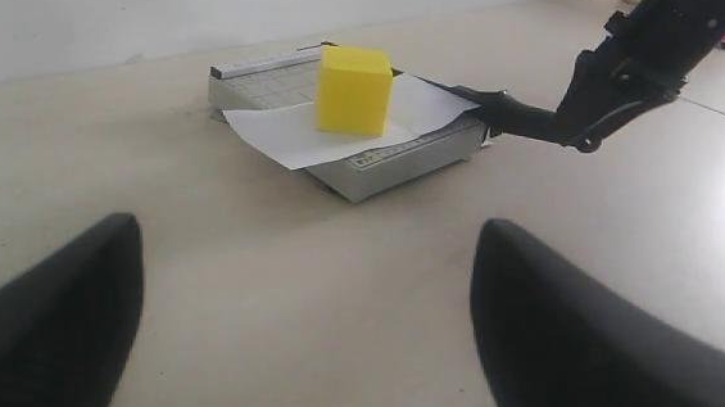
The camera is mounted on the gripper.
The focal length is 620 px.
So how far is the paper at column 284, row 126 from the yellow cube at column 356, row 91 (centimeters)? about 7.2 centimeters
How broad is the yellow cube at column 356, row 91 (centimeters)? about 6.5 centimeters
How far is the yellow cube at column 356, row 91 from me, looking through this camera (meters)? about 0.537 meters
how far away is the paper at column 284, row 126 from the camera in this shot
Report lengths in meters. about 0.552 meters
